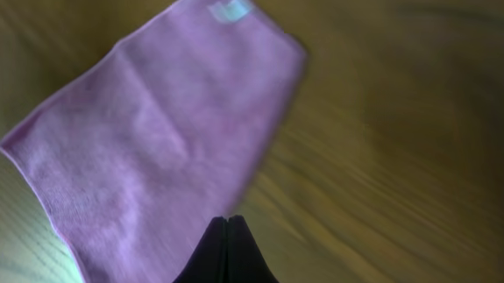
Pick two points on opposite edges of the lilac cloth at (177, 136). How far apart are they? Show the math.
True size ≈ 31.2 cm
Endpoints: (57, 233), (294, 42)
Apparent size = √((294 − 57)² + (233 − 42)²) = 304 px
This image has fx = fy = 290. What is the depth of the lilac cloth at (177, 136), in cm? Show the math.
Distance = focal length × true size / apparent size = 290 × 31.2 / 304 = 29.8 cm
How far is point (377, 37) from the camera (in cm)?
28.5
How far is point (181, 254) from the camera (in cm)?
28.6
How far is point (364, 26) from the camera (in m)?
0.287
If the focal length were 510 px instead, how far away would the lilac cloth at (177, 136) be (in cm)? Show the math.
Distance = focal length × true size / apparent size = 510 × 31.2 / 304 = 52.3 cm
